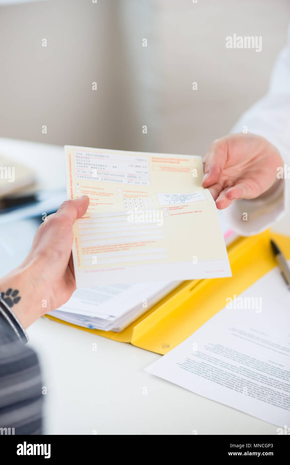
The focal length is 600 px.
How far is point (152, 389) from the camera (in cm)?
59.4
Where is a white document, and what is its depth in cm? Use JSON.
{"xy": [143, 218], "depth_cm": 63.4}
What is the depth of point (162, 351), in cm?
63.3
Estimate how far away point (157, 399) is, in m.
0.584
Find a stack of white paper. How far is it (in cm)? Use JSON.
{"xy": [112, 304], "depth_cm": 67.9}
